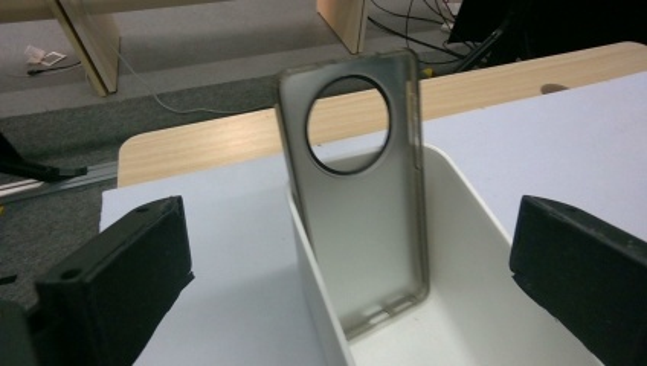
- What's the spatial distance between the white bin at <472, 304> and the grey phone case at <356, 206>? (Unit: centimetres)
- Close to 8.6 centimetres.
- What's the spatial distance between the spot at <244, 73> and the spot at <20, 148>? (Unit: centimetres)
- Close to 93.4 centimetres.
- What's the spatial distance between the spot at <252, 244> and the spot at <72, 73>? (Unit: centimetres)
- Close to 181.9 centimetres.
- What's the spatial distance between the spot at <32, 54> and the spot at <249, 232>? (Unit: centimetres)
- Close to 202.3 centimetres.
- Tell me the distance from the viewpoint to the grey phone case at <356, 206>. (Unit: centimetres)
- It's about 19.0 centimetres away.
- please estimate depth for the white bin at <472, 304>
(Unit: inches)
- Maybe 7.4 inches.
